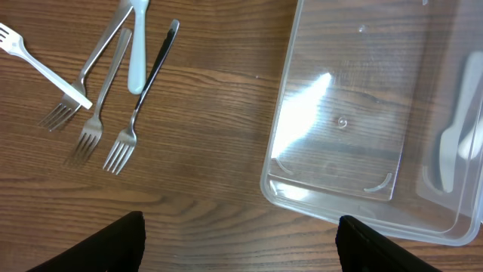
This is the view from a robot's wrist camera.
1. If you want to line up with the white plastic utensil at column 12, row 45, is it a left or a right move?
Left
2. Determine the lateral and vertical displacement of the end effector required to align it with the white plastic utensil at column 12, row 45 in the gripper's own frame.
Left 284 millimeters, up 41 millimeters
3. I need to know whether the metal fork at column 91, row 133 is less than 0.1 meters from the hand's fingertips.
No
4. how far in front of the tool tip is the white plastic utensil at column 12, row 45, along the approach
248 millimeters
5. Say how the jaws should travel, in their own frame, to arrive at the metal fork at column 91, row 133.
Left 186 millimeters, down 57 millimeters, forward 201 millimeters
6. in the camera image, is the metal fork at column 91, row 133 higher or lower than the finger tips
Higher
